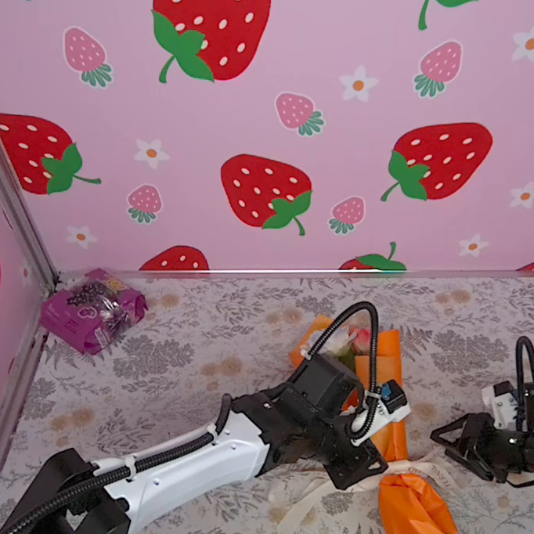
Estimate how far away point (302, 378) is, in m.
0.67
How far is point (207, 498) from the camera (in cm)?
92.2
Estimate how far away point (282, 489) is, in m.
0.93
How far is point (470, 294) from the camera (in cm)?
121.7
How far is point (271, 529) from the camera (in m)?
0.89
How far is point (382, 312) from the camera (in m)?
1.18
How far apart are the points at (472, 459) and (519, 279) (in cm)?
55.5
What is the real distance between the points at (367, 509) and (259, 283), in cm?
53.7
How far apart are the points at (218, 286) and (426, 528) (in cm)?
65.6
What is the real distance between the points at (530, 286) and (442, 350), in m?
0.28
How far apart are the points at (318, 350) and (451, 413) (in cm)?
44.8
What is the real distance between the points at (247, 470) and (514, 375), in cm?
67.6
